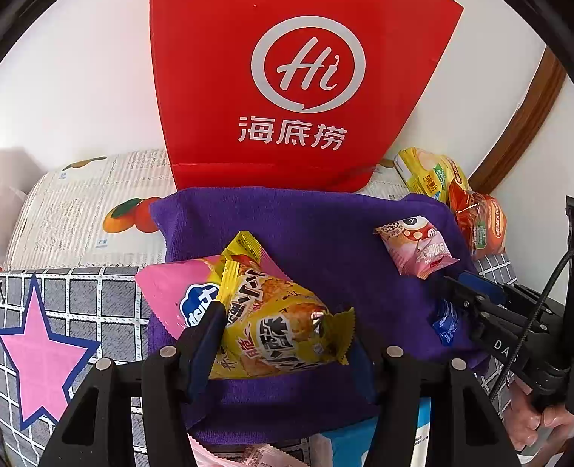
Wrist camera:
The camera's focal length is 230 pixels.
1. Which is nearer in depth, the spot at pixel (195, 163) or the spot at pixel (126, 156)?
spot at pixel (195, 163)
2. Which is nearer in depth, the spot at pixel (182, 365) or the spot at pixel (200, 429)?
spot at pixel (182, 365)
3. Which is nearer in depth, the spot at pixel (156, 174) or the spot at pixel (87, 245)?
spot at pixel (87, 245)
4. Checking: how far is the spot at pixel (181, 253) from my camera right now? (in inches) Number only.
6.7
